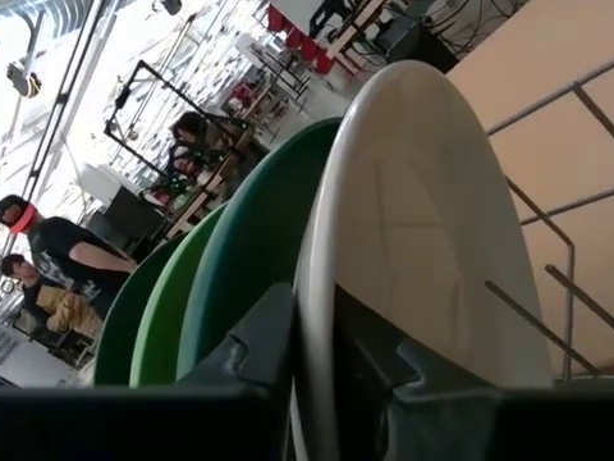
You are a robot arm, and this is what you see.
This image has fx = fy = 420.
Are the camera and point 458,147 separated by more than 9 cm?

yes

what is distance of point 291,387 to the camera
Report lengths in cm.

The camera is 8.1 cm from point 291,387.

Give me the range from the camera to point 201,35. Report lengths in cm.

Depth: 461.9 cm.

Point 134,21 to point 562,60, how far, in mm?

4895 mm

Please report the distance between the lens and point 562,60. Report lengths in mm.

Around 571 mm.

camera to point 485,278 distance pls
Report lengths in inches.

Roughly 7.8 in from the viewpoint.

